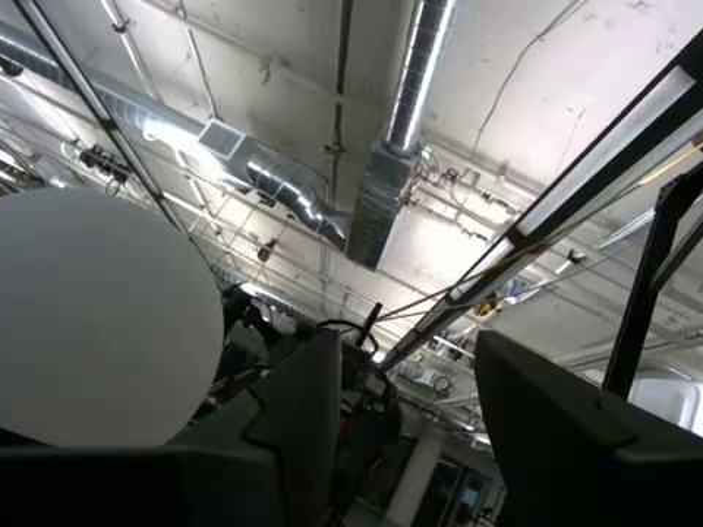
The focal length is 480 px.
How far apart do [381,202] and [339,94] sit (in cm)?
66.4

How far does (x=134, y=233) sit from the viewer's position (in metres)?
0.331

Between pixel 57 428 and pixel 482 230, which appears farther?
pixel 482 230

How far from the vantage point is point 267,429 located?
6.2 cm

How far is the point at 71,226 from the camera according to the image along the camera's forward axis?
0.312m

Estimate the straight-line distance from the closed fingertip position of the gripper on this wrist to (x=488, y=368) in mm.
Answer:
21

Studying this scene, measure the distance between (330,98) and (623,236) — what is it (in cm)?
179.4

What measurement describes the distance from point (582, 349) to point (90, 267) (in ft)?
13.247

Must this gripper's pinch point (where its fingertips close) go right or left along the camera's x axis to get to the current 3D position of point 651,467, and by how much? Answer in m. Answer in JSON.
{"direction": "right", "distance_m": 0.019}

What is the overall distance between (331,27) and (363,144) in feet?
2.502

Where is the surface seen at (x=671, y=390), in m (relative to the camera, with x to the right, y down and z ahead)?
(2.294, 0.909, 3.284)

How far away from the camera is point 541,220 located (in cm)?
201.6

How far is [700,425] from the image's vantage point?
124.21 inches

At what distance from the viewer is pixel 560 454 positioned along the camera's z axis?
0.067 metres

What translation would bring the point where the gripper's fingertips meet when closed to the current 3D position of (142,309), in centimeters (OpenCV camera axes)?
(-15.3, 1.1, 21.0)

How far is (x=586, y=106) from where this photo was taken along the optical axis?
204.8 centimetres

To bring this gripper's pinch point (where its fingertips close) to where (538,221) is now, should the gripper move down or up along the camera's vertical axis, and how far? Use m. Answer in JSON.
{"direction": "up", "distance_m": 0.202}

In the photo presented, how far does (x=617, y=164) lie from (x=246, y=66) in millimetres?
2182

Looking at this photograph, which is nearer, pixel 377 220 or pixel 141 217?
pixel 141 217

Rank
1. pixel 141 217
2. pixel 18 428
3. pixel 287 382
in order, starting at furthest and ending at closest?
pixel 141 217, pixel 18 428, pixel 287 382

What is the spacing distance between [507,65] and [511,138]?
413mm

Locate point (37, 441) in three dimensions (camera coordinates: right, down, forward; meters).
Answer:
(-0.174, 0.098, 0.264)

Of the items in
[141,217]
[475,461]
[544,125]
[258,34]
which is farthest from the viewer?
[475,461]

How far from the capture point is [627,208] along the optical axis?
7.767ft

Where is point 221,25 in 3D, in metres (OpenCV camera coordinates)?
(-0.728, -1.339, 2.684)

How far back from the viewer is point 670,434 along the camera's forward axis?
6.0 centimetres

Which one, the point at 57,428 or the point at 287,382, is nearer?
the point at 287,382
